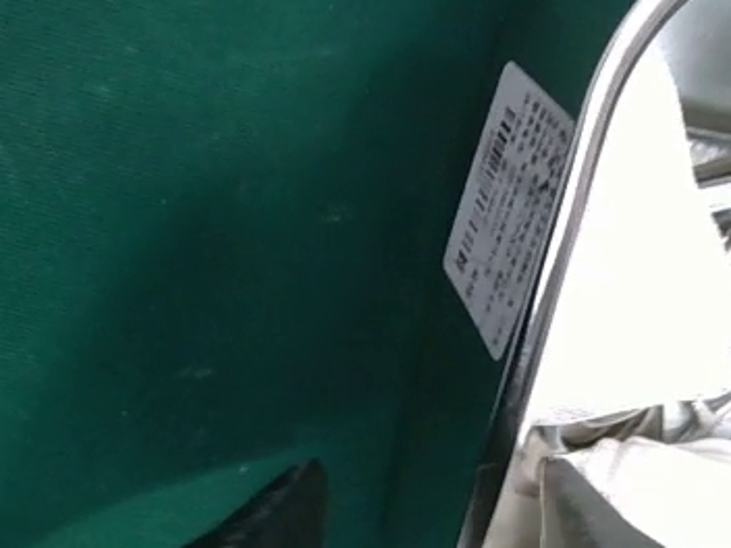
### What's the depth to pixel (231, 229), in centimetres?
14.0 cm

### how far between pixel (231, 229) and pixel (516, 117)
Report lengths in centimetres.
5.1 cm

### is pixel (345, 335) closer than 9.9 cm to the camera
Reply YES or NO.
NO

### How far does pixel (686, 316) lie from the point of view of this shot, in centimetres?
14.3 cm

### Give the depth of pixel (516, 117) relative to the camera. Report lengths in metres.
0.123 m

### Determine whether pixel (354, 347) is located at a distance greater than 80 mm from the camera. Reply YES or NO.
YES

